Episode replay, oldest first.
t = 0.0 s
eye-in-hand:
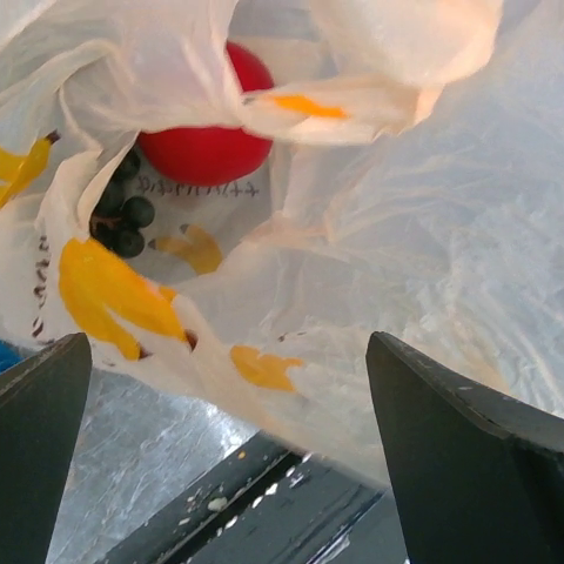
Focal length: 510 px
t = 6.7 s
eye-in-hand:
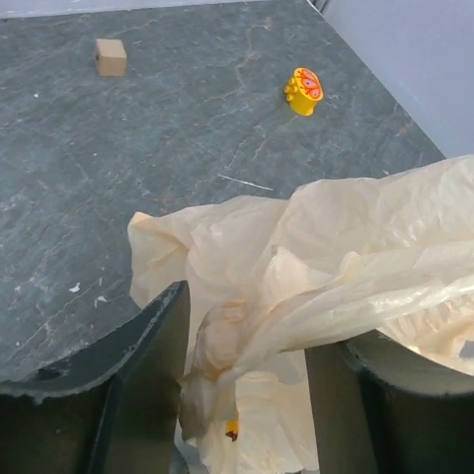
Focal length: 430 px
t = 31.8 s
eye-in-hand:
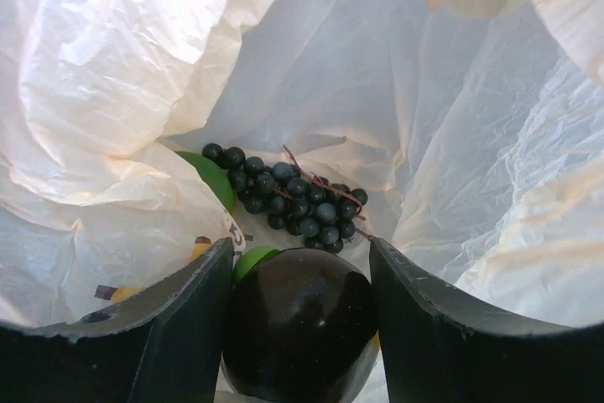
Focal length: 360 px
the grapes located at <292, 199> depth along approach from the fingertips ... 14cm
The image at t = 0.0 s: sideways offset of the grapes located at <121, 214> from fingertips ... 6cm to the left
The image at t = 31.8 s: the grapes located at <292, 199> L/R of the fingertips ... left
